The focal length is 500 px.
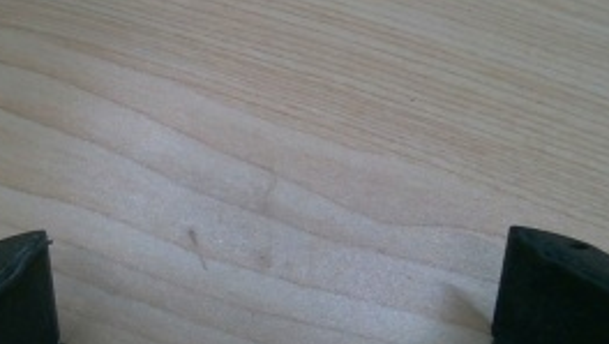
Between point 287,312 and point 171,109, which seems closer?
point 287,312

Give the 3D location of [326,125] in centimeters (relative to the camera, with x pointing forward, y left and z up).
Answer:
(12.7, -0.5, 1.1)

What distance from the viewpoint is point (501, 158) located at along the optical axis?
12.8cm

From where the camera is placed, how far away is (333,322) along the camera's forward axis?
100mm

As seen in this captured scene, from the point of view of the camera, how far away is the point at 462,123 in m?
0.13

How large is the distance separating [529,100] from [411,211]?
0.05 metres

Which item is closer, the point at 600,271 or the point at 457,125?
the point at 600,271

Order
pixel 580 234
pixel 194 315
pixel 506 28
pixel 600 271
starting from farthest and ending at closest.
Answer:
1. pixel 506 28
2. pixel 580 234
3. pixel 194 315
4. pixel 600 271

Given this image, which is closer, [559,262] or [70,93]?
[559,262]

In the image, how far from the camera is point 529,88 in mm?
142

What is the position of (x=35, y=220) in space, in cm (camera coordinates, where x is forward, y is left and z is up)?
(10.3, 5.9, -1.0)

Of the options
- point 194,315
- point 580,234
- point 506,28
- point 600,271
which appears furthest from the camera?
point 506,28

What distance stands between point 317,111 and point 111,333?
72 millimetres

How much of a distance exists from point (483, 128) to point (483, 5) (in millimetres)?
45

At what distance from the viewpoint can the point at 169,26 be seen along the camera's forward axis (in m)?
0.14

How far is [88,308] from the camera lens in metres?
0.09

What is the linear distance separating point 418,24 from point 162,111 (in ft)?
0.25

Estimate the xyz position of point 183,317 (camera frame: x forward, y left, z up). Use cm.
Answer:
(9.6, 2.4, -2.9)

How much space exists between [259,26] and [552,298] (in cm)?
10.1

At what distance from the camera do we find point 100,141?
4.57 inches

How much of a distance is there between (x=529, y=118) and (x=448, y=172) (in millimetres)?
29

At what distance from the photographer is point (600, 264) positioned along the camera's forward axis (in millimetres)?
76

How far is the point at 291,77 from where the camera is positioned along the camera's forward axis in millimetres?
134
